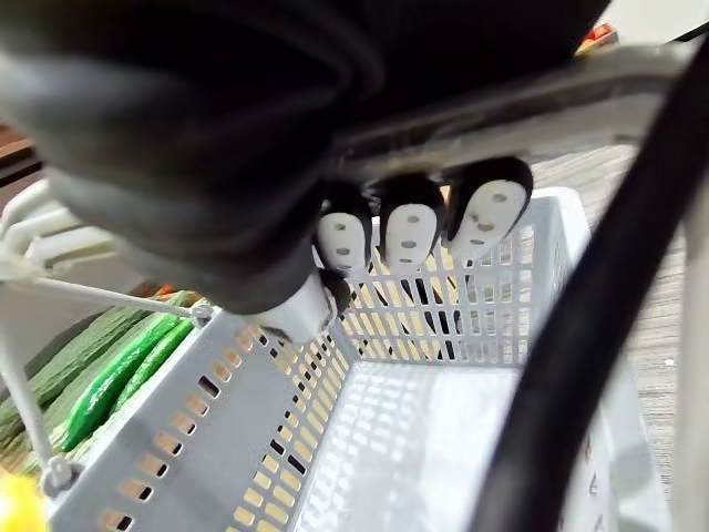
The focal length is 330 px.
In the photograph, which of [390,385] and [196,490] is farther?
[390,385]

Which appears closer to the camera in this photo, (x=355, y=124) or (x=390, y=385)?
(x=355, y=124)

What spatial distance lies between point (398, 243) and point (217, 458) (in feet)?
0.767

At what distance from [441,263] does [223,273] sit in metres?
0.218

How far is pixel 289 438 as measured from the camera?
30.8cm

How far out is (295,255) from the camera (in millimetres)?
78

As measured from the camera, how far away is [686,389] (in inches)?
7.93

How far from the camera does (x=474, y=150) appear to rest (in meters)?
0.067

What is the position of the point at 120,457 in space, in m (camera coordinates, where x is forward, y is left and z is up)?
(0.192, 0.130, -0.103)

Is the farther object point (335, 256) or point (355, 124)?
point (335, 256)

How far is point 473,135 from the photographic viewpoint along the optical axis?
0.213ft

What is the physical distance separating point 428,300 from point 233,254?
0.860ft

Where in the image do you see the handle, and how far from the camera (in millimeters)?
(533, 95), 59 millimeters

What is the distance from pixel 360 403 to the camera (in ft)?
1.122

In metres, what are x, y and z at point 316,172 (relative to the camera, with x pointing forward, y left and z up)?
(0.066, 0.006, 0.021)

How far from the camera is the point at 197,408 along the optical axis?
23.6cm

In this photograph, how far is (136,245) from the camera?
0.066 m

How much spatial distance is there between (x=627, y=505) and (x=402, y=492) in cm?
21.7
